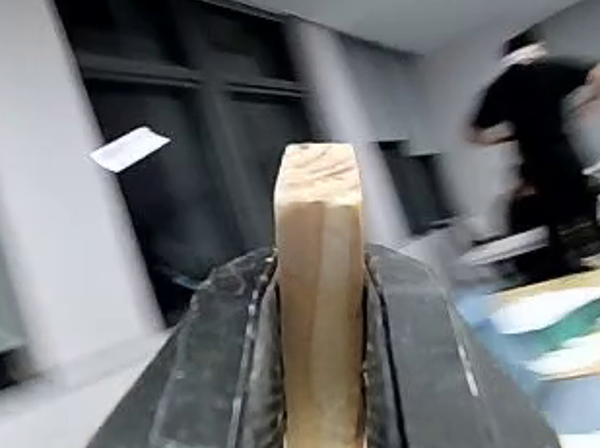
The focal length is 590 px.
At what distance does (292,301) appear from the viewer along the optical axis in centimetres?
8.8

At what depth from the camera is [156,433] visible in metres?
0.06

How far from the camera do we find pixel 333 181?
89mm

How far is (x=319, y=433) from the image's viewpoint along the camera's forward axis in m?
0.10

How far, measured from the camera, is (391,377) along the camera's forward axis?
2.53 inches

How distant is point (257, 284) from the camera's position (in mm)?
84

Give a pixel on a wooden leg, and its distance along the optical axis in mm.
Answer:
(321, 342), 89 mm

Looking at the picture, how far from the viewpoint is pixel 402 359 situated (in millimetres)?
65

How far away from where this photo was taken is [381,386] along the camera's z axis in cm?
6.4
